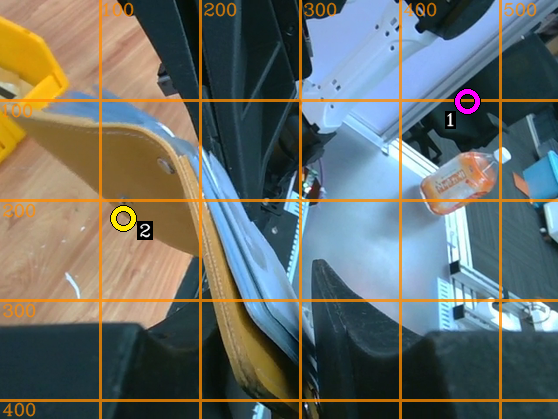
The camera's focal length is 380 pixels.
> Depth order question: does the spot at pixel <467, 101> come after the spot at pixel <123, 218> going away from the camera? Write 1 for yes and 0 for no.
1
